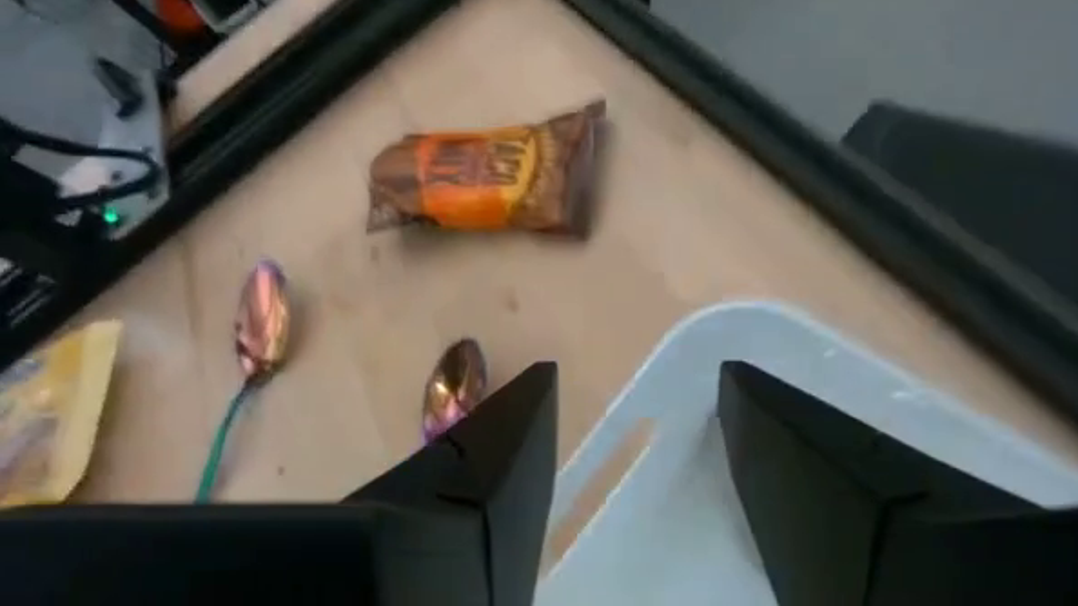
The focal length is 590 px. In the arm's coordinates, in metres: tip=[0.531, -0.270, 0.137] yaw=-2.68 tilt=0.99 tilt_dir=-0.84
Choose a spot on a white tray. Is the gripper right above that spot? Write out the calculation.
White tray: at (663, 552)
Spot straight below the gripper: (741, 510)
Offset right in the image ≈ -0.028 m
Offset up in the image ≈ -0.012 m
Image right, in the arm's axes = (cos(yaw), sin(yaw)) = (cos(-2.68), sin(-2.68)) = (-0.895, -0.445)
Image up, in the arm's axes = (-sin(yaw), cos(yaw)) = (0.445, -0.895)
Move = offset right * image right + offset up * image up = -0.028 * (-0.895, -0.445) + (-0.012) * (0.445, -0.895) = (0.020, 0.023) m
Goal = tip + move = (0.531, -0.270) + (0.020, 0.023) = (0.551, -0.247) m
Distance to move = sqrt(0.020^2 + 0.023^2) = 0.030 m
Lined up (within 0.02 m)? 0.030 >= 0.02, so no
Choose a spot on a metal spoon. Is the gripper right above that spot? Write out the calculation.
Metal spoon: at (454, 389)
Spot straight below the gripper: (741, 510)
Offset right in the image ≈ -0.107 m
Offset up in the image ≈ 0.052 m
Image right, in the arm's axes = (cos(yaw), sin(yaw)) = (cos(-2.68), sin(-2.68)) = (-0.895, -0.445)
Image up, in the arm's axes = (-sin(yaw), cos(yaw)) = (0.445, -0.895)
Move = offset right * image right + offset up * image up = -0.107 * (-0.895, -0.445) + 0.052 * (0.445, -0.895) = (0.119, 0.001) m
Goal = tip + move = (0.531, -0.270) + (0.119, 0.001) = (0.650, -0.269) m
Distance to move = sqrt(0.119^2 + 0.001^2) = 0.119 m
Lined up (within 0.02 m)? 0.119 >= 0.02, so no
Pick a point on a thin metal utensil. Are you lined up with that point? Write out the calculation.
Thin metal utensil: at (264, 307)
Spot straight below the gripper: (741, 510)
Offset right in the image ≈ -0.227 m
Offset up in the image ≈ 0.113 m
Image right, in the arm's axes = (cos(yaw), sin(yaw)) = (cos(-2.68), sin(-2.68)) = (-0.895, -0.445)
Image up, in the arm's axes = (-sin(yaw), cos(yaw)) = (0.445, -0.895)
Move = offset right * image right + offset up * image up = -0.227 * (-0.895, -0.445) + 0.113 * (0.445, -0.895) = (0.253, 0.000) m
Goal = tip + move = (0.531, -0.270) + (0.253, 0.000) = (0.784, -0.270) m
Distance to move = sqrt(0.253^2 + 0.000^2) = 0.253 m
Lined up (within 0.02 m)? 0.253 >= 0.02, so no
